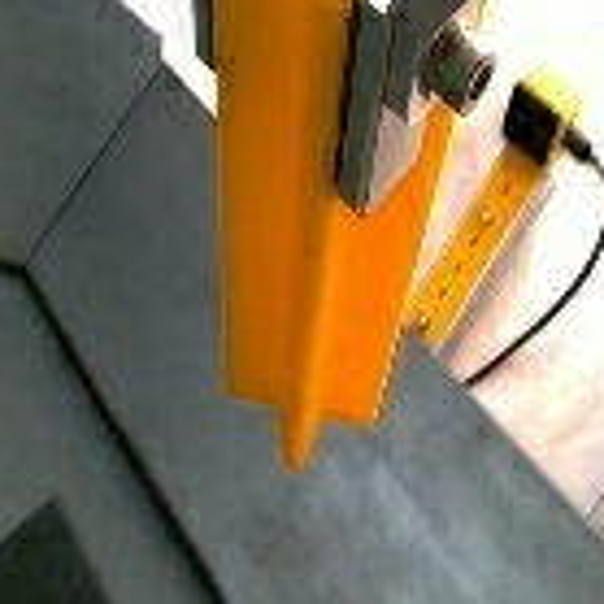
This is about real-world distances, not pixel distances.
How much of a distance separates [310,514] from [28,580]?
0.610 ft

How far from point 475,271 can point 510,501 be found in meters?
0.15

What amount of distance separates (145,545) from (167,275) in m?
0.16

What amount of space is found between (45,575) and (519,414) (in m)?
0.40

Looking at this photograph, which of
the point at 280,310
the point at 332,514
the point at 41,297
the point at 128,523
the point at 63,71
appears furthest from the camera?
the point at 63,71

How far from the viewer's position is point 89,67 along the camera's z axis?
547 millimetres

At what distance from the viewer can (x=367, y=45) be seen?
11.7cm

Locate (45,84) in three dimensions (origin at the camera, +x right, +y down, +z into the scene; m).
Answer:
(-0.198, -0.126, 0.505)

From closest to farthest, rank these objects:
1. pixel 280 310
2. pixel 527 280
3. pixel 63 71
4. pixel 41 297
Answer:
pixel 280 310 < pixel 41 297 < pixel 63 71 < pixel 527 280

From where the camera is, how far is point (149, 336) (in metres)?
0.47

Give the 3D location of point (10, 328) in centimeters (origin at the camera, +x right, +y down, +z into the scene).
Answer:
(-19.0, 1.3, 43.4)

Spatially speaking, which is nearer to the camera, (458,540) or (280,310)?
(280,310)

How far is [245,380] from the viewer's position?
0.20 meters

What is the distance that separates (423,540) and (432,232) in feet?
0.79

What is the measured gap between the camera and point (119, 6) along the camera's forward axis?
1.906 feet

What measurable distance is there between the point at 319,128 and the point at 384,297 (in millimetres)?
49

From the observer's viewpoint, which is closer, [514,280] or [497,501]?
[497,501]

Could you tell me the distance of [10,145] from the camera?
47.6cm

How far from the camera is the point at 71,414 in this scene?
0.42m

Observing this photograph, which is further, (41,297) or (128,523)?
(41,297)

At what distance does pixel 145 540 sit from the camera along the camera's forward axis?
386 millimetres

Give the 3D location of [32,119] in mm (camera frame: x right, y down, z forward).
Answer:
(-203, -103, 494)

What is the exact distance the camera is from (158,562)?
382mm
